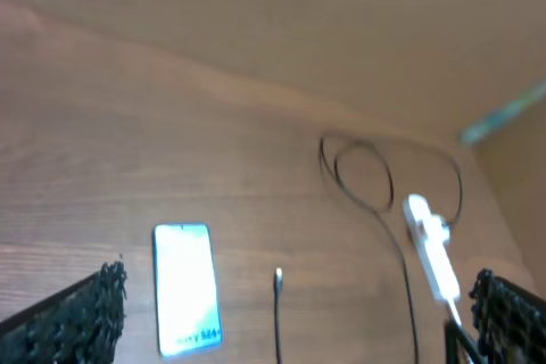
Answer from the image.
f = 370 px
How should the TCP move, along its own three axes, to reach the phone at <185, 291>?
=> left 5.8 in, down 11.1 in, forward 10.8 in
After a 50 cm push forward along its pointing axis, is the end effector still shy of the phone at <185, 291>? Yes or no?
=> no
